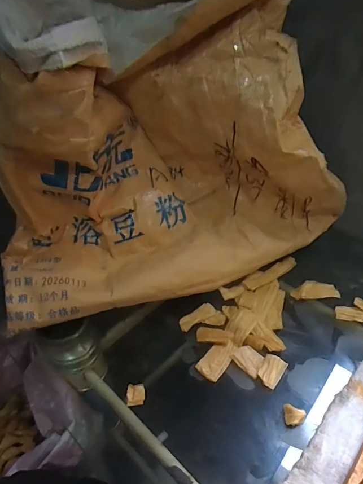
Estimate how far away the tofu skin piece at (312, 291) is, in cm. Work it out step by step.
Endpoints: (289, 293), (339, 292)
Real size ≈ 6.7 cm
Size in the image = sqrt((339 - 289)^2 + (293 - 292)^2) = 50 px
Focal length ≈ 340 px
Depth = focal length * real size / size in the image = 340 * 6.7 / 50 = 45.6 cm
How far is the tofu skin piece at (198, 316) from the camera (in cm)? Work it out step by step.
Endpoints: (180, 328), (214, 306)
Real size ≈ 5.3 cm
Size in the image = sqrt((214 - 180)^2 + (328 - 306)^2) = 40 px
Depth = focal length * real size / size in the image = 340 * 5.3 / 40 = 45.0 cm
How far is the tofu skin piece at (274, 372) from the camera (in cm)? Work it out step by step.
Endpoints: (279, 357), (263, 385)
Real size ≈ 3.7 cm
Size in the image = sqrt((279 - 263)^2 + (385 - 357)^2) = 32 px
Depth = focal length * real size / size in the image = 340 * 3.7 / 32 = 39.3 cm
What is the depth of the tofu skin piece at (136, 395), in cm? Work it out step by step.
Endpoints: (135, 384), (135, 406)
Real size ≈ 2.5 cm
Size in the image = 406 - 384 = 22 px
Depth = focal length * real size / size in the image = 340 * 2.5 / 22 = 38.6 cm
